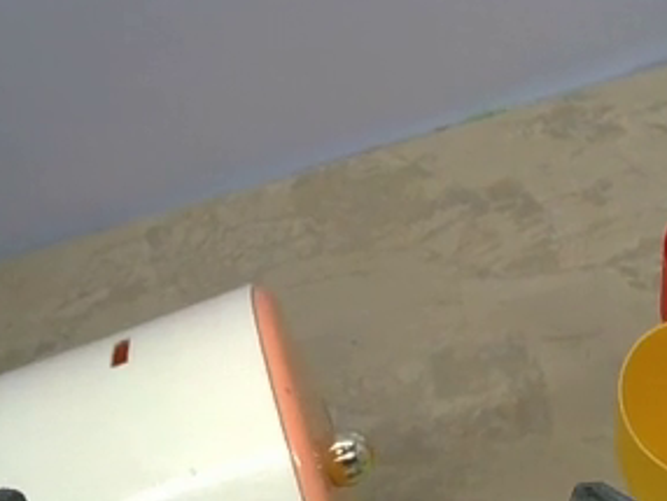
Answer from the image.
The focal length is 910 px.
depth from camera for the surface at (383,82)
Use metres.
about 0.746 metres

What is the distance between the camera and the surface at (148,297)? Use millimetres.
about 706 millimetres

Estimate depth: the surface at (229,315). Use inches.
about 14.1 inches

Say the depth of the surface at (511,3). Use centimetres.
about 72.3 centimetres

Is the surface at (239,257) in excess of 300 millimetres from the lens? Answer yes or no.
yes

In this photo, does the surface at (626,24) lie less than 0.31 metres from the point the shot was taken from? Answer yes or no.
no

